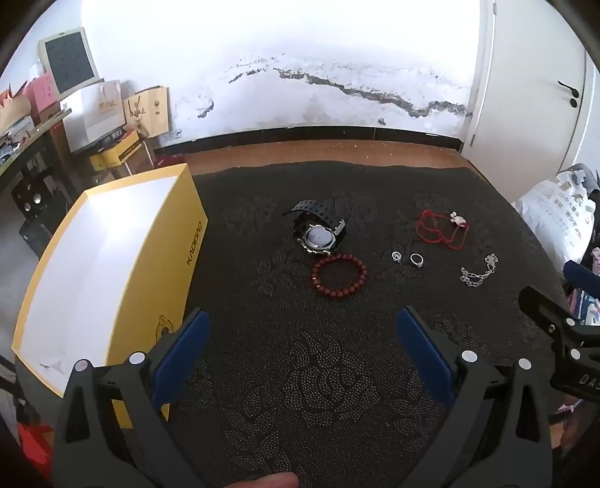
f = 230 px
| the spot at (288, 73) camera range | 115.4cm |
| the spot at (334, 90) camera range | 125.1cm |
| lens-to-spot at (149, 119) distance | 108.6cm |
